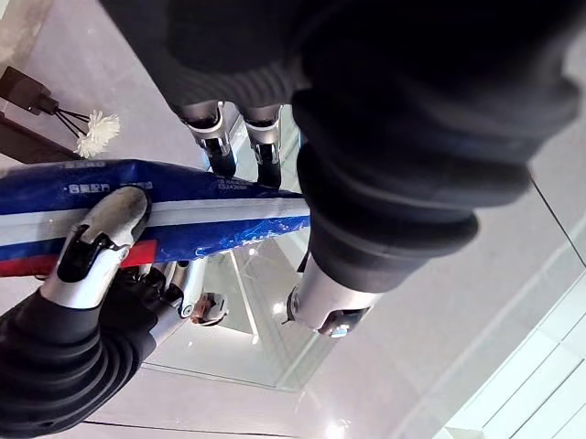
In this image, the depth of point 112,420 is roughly 76.3 centimeters.
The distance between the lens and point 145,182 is 15.9 centimeters.
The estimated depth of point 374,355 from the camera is 100.1 centimeters.
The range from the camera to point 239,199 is 17.0 centimeters.
